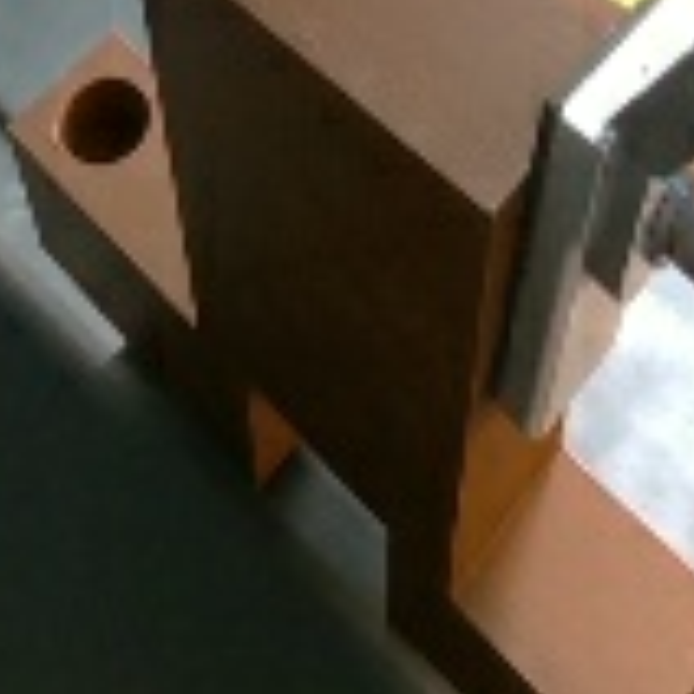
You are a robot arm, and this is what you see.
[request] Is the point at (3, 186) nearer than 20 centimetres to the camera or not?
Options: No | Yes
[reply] No
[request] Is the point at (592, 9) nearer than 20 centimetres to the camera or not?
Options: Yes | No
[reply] Yes
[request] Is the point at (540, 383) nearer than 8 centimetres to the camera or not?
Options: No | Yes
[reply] No
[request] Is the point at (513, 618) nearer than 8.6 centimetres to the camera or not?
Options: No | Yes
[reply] No
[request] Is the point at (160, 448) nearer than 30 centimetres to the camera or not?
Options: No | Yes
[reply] Yes
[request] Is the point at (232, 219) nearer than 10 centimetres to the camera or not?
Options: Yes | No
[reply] No
